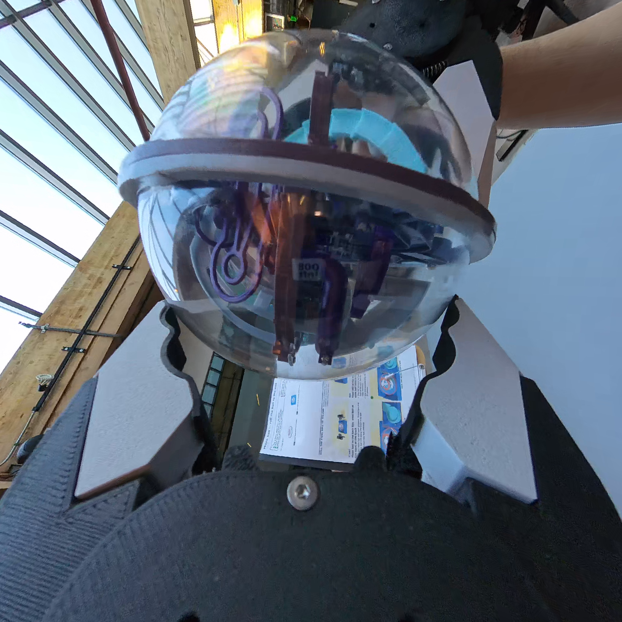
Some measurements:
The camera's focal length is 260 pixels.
I'm checking: the maze ball at pixel (x=303, y=208) further than 100 millimetres from the camera? Answer yes or no.
Answer:
no
farther from camera: the surface at (x=495, y=558) than the printed sheet at pixel (x=336, y=417)? Answer yes or no.
Answer:
no
Give me the depth of the surface at (x=478, y=102). Roughly is fine.
Answer:
135 millimetres
depth from camera for the surface at (x=202, y=221)
Roughly is fine.
Answer:
86 millimetres
In terms of distance to the camera, which is greater: the surface at (x=231, y=79) or the surface at (x=570, y=237)?
Answer:
the surface at (x=570, y=237)
I need to know if the surface at (x=121, y=450) is closer than 100 millimetres to the camera. Answer yes or no.
Answer:
yes
Along the viewing direction, how far away is the surface at (x=322, y=43)? Roughly is fine.
Answer:
91 millimetres
